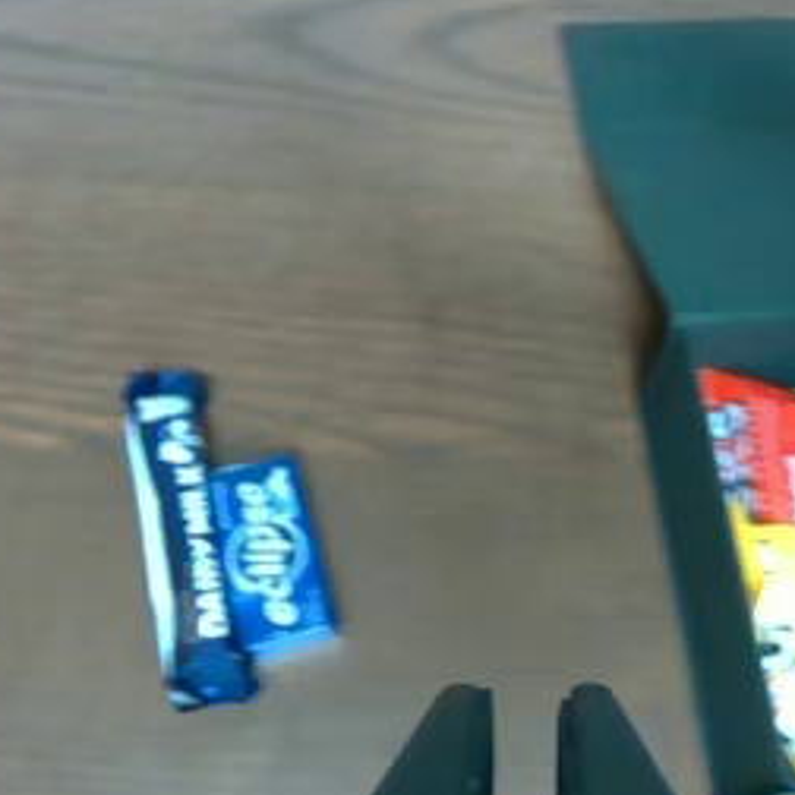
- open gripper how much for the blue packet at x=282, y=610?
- around 3.8 cm
